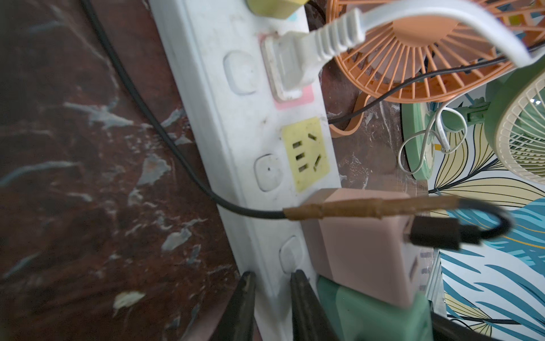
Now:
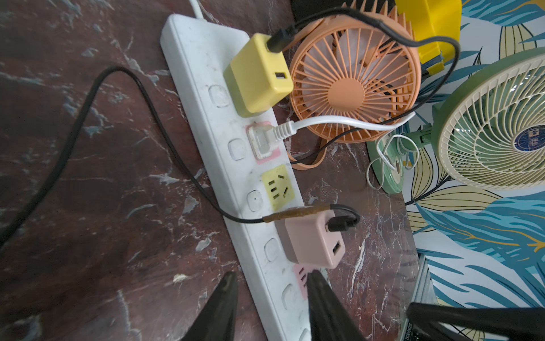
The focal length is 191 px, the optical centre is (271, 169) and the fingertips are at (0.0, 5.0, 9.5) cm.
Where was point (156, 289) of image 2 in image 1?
[74, 324]
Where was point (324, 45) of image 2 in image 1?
out of view
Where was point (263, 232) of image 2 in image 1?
[279, 228]
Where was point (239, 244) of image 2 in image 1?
[237, 242]
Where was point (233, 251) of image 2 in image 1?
[228, 250]
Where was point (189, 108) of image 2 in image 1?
out of view
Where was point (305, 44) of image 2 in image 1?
out of view
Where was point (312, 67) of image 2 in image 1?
out of view
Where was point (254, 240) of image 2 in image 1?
[264, 240]
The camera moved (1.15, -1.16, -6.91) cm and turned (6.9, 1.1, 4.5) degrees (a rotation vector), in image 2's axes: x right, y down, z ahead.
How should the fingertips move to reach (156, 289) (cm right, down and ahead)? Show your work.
Same point in image 1: (74, 324)
Lens distortion: small
With the camera's turn undone = (74, 324) rotated by (-6.9, -1.1, -4.5) degrees = (57, 389)
Shift in y = 389 - 289 = 100 px
Pixels from centre = 389 - 169 = 220 px
Depth = (focal length * move down - pixels from centre * move ahead) / shift = (191 * (-1.16) - 220 * (-6.91)) / 100 = (-221.56 - (-1520.2)) / 100 = 1298.64 / 100 = 13.0 cm
Right of the camera ≈ -7.9 cm
Down from the camera ≈ 7.6 cm
From the fingertips = (right, down, depth) - fingertips = (-7.9, 7.6, 13.0) - (0.0, 5.0, 9.5) = (-7.9, 2.6, 3.5) cm
Between the fingers? no
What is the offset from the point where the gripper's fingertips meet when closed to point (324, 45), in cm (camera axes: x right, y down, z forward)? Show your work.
Same point in image 1: out of view, so can't triangulate
Depth by eye ≈ 18.4 cm
Right of the camera ≈ 5.0 cm
Down from the camera ≈ -11.3 cm
From the fingertips = (right, down, depth) - fingertips = (5.0, -11.3, 18.4) - (0.0, 5.0, 9.5) = (5.0, -16.3, 8.9) cm
Between the fingers? no
